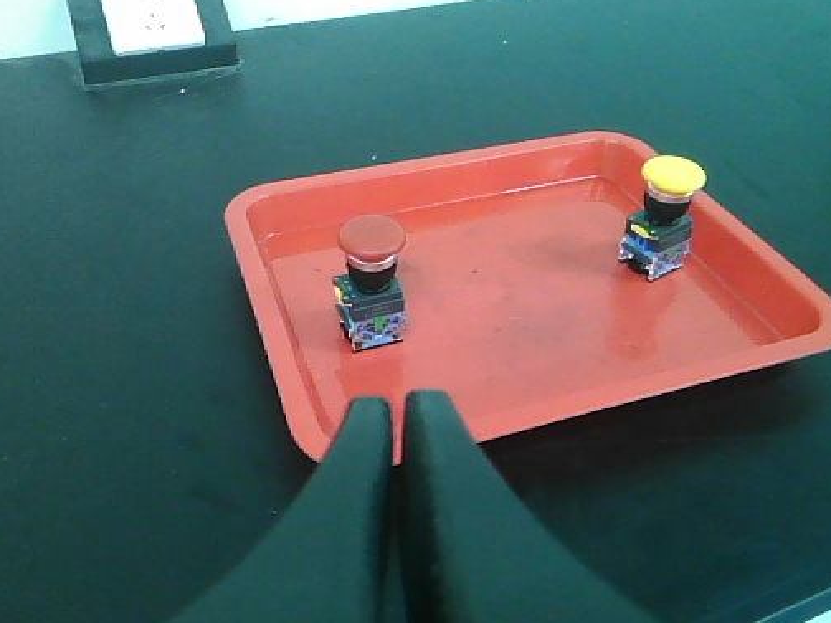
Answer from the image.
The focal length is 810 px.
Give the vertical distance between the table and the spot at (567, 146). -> 28 millimetres
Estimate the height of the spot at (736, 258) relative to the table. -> 21 millimetres
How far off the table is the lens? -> 347 millimetres
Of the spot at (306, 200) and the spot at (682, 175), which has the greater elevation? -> The spot at (682, 175)
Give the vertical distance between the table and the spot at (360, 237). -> 78 millimetres
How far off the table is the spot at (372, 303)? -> 38 millimetres
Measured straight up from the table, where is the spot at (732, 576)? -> 0 millimetres
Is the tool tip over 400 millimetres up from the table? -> No
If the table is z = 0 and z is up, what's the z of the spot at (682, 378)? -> 32 millimetres
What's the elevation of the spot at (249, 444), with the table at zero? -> 0 millimetres
